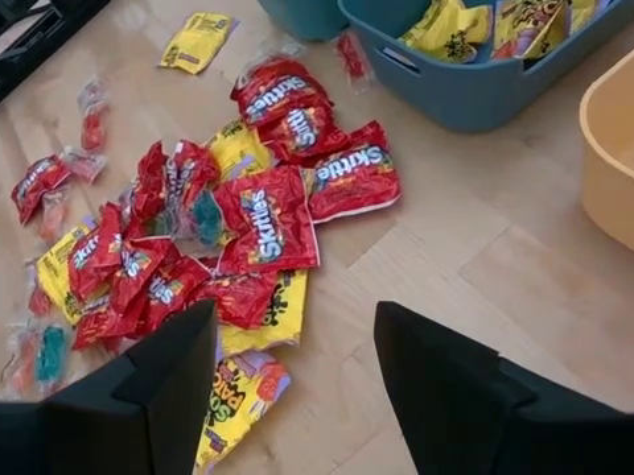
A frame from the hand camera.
fingertip proximity the yellow packet @ column 196, row 44 or the red packet @ column 357, row 178: The red packet
the blue bin @ column 472, row 96 sideways distance from gripper: Right 12 cm
the yellow bin @ column 630, row 100 left-right relation to gripper: Right
wrist cam up-down from the gripper axis to the blue bin @ column 472, row 96: Up 5 cm
